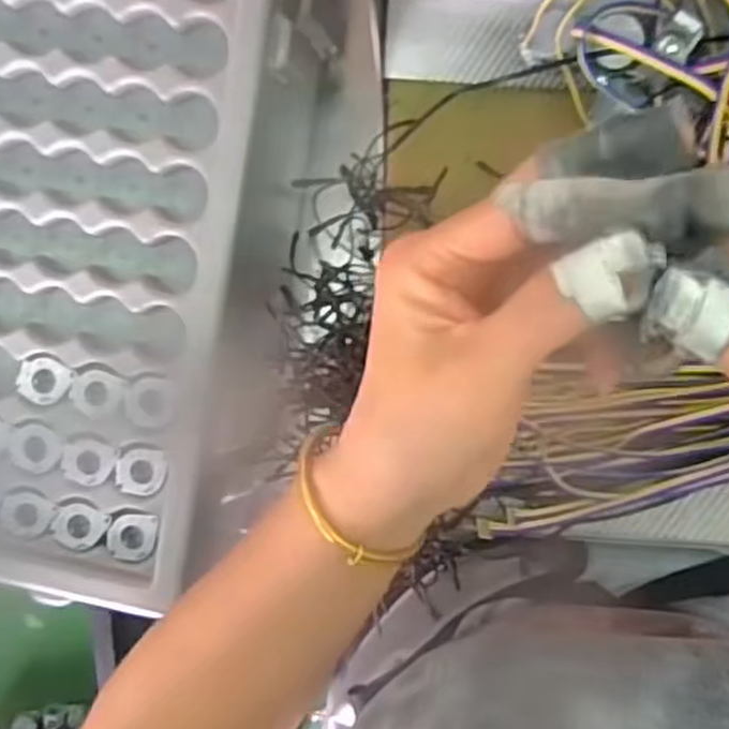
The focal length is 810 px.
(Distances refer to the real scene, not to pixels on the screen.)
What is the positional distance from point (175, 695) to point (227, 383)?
0.527 ft

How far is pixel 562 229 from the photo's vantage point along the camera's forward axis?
0.715ft

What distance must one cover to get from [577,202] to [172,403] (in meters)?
0.268

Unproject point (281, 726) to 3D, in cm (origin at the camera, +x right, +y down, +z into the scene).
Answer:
(-3.1, 13.8, 30.8)

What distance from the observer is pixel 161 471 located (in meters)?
0.424

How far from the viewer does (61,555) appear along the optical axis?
0.436 meters

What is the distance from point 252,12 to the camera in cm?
39.0

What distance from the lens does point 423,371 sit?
22.8 cm

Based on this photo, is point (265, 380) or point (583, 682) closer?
point (583, 682)

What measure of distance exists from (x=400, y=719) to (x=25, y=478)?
26.7 centimetres

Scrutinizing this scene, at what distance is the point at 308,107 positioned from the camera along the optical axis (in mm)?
487

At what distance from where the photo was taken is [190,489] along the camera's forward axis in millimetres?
414

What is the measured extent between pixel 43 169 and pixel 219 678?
0.281 m

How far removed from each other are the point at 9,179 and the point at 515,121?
0.269 meters

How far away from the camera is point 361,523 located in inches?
10.22

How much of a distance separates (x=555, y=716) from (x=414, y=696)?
47mm

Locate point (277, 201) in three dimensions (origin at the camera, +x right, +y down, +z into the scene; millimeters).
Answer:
(-47, -90, 449)

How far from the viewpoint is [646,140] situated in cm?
22.7

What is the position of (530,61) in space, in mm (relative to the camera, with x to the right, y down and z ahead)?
(80, -144, 385)
